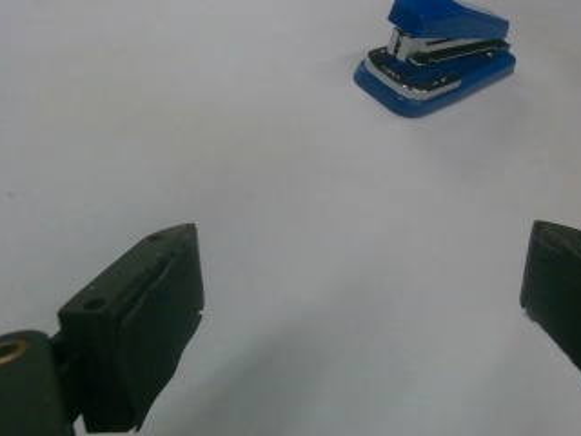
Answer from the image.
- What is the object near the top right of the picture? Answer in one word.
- Stapler
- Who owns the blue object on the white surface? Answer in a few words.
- Can't tell from the photo.
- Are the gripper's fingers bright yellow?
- No, the gripper's fingers are black.
- how far away is the stapler located at <436, 55> from the camera in this shot
Round it. Use a full sentence.
- The distance between the lens and the stapler located at <436, 55> is 24cm.
